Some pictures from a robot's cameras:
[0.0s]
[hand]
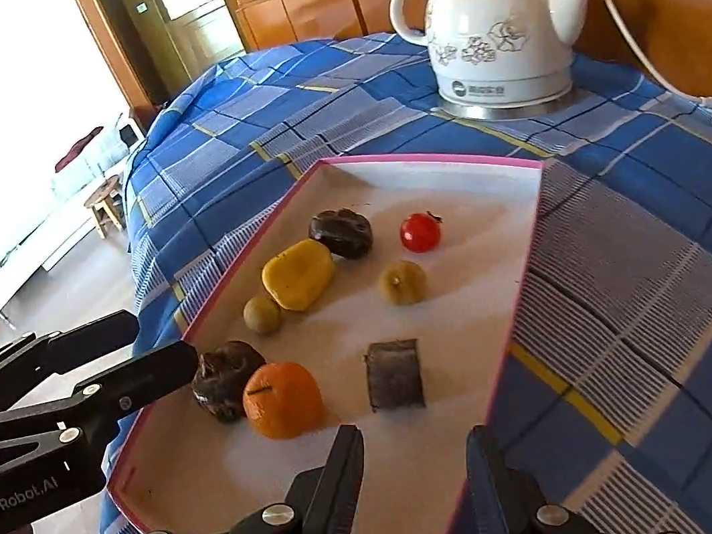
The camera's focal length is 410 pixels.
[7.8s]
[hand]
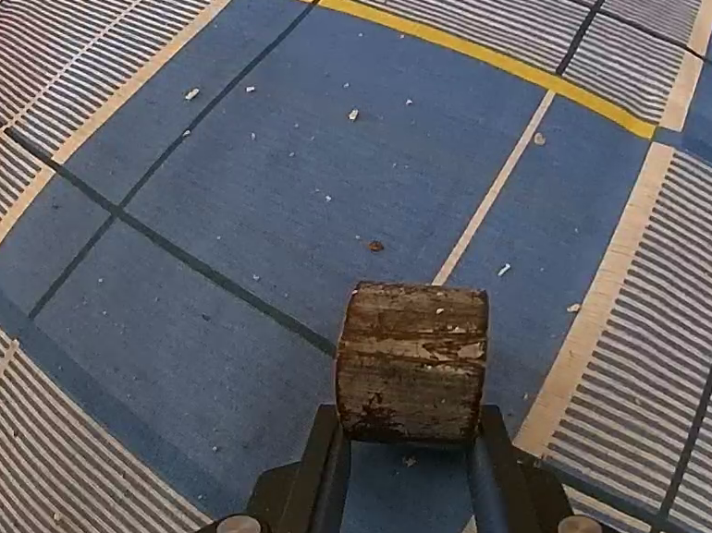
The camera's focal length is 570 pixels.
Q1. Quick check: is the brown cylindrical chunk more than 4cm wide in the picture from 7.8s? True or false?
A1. false

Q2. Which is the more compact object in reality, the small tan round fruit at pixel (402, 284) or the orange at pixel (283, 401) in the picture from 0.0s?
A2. the small tan round fruit

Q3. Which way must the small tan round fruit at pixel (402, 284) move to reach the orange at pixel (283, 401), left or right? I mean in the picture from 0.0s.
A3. left

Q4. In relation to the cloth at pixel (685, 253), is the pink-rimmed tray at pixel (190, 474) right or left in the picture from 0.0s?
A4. left

